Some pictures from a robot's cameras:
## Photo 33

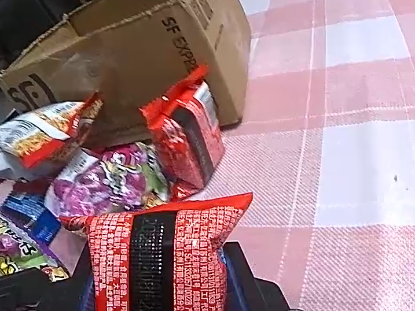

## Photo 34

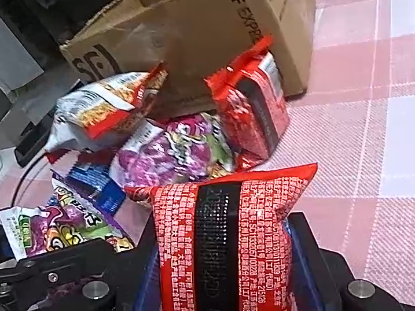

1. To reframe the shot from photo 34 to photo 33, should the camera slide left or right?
right
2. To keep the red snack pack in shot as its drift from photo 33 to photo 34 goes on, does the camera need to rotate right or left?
right
